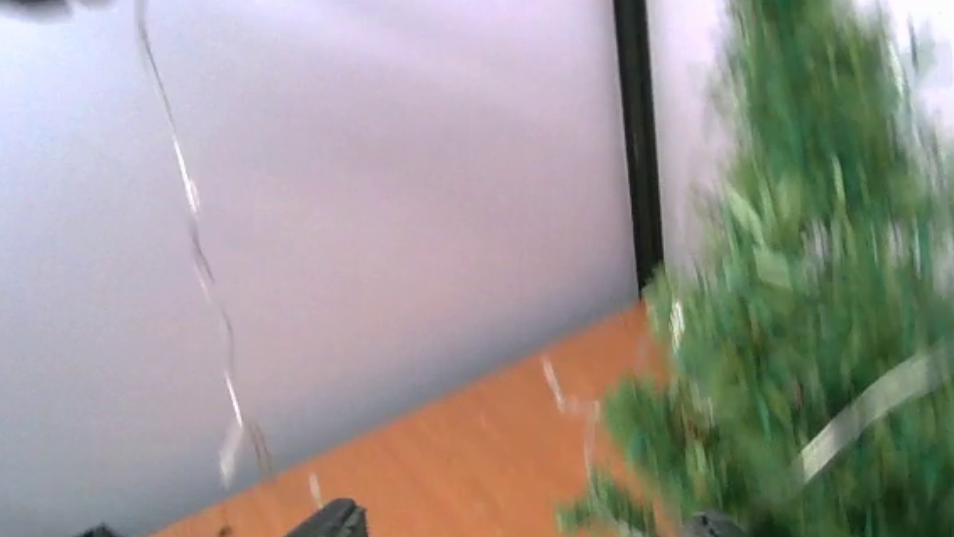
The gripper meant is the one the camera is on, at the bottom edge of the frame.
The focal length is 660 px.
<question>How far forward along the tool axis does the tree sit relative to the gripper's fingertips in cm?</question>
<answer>7.8 centimeters along the approach axis.</answer>
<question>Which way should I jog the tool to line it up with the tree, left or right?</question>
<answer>That's right.</answer>
